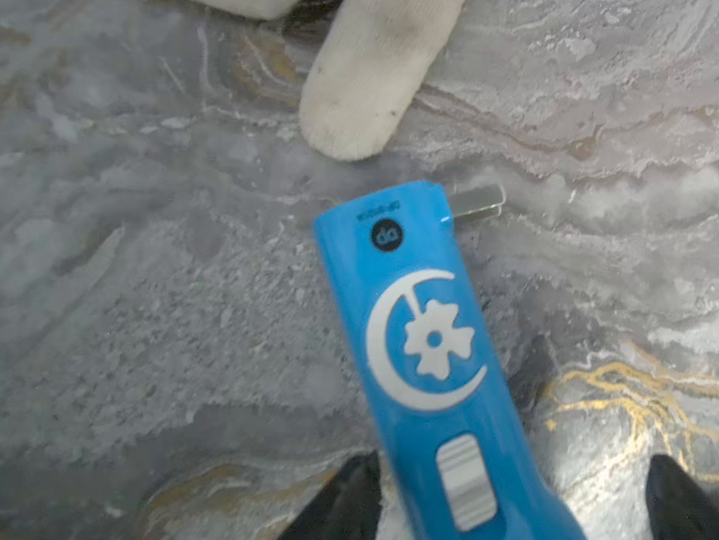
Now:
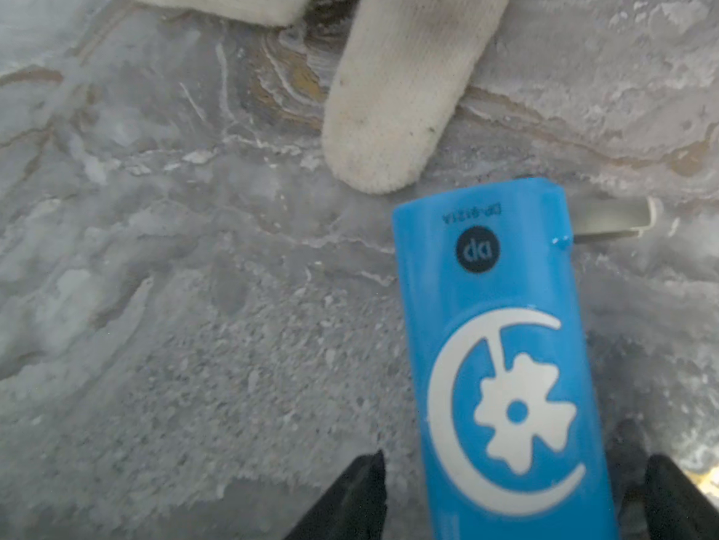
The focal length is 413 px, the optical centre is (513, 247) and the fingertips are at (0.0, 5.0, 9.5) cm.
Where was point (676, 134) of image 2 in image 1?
[574, 131]
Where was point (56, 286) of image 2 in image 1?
[14, 234]
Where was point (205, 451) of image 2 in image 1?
[175, 382]
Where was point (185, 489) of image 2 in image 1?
[153, 418]
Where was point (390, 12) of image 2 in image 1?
[364, 20]
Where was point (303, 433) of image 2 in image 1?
[273, 360]
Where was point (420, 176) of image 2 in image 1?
[383, 149]
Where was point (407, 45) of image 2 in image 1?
[375, 47]
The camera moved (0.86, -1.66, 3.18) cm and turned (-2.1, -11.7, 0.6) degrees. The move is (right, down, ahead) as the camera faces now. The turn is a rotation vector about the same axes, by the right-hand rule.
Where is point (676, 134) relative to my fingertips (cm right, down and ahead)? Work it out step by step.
In image 1: (574, 131)
Lens distortion: small, but non-square pixels can throw off triangulation
Estimated depth ≈ 9.8 cm
Right of the camera ≈ 3.9 cm
Down from the camera ≈ -2.5 cm
Offset = (right, down, depth) - fingertips = (3.9, -2.5, 9.8) - (0.0, 5.0, 9.5) = (3.9, -7.5, 0.3) cm
Would closing now pinch that exact spot? no
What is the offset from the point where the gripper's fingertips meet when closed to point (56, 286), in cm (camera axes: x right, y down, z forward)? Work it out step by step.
In image 1: (14, 234)
Lens distortion: small
Corrected for the turn = (14, 234) rotated by (2.1, 11.7, -0.6) degrees = (182, 226)
Disparity in x = 182 - 56 = 126 px
Pixels from centre = 182 - 513 = -331 px
Depth = (focal length · move right - pixels from centre · move ahead) / disparity = (413 · 0.86 - (-331) · 3.18) / 126 = (355.18 - (-1052.58)) / 126 = 1407.76 / 126 = 11.2 cm
Right of the camera = (x - centre x) · depth / focal length = (56 - 513) · 11.2 / 413 = -12.4 cm
Down from the camera = (y - centre y) · depth / focal length = (286 - 247) · 11.2 / 413 = 1.1 cm
Offset = (right, down, depth) - fingertips = (-12.4, 1.1, 11.2) - (0.0, 5.0, 9.5) = (-12.4, -3.9, 1.7) cm
Would closing now pinch that exact spot? no
